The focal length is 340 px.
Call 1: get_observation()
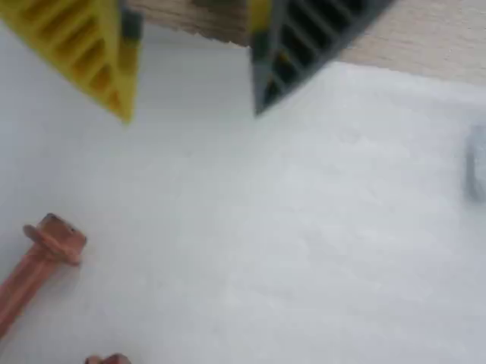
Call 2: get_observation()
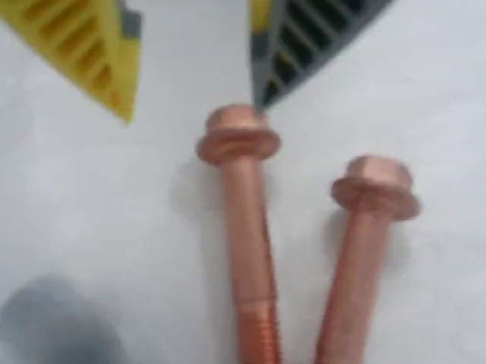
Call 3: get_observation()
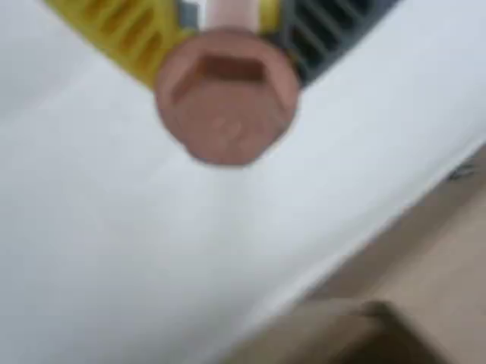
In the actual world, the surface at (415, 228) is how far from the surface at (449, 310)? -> 4.3 centimetres
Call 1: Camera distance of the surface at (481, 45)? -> 19.4 centimetres
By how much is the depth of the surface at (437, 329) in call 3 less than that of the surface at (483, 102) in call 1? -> 2.6 centimetres
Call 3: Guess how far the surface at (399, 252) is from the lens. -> 16.5 centimetres
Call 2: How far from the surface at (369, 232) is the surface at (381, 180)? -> 2.8 centimetres
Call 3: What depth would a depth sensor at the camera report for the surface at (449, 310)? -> 16.5 centimetres
